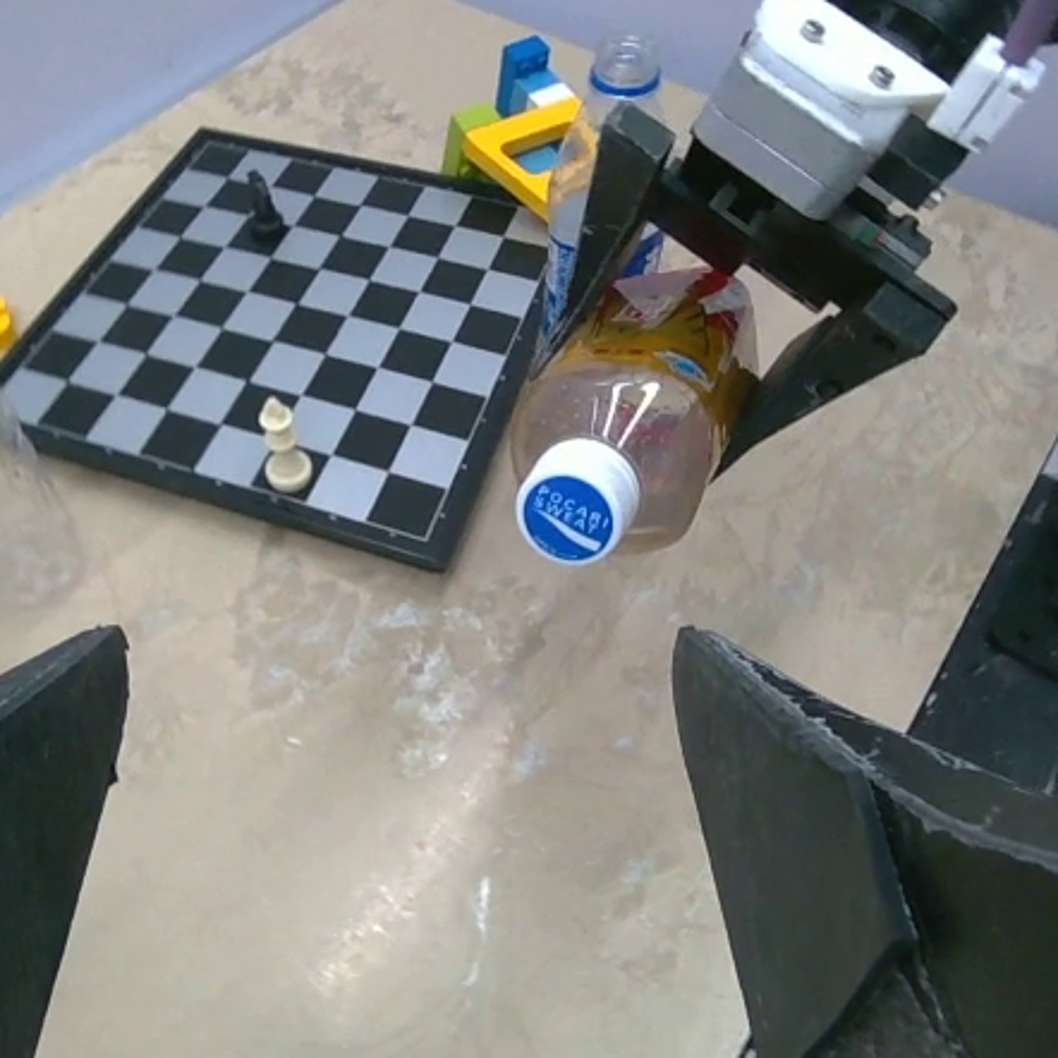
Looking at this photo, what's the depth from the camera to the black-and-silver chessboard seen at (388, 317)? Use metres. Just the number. 0.597
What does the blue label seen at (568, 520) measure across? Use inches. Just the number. 0.9
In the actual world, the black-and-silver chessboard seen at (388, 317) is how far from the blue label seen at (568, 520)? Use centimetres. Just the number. 37.9
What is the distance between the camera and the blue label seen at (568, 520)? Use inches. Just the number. 9.6
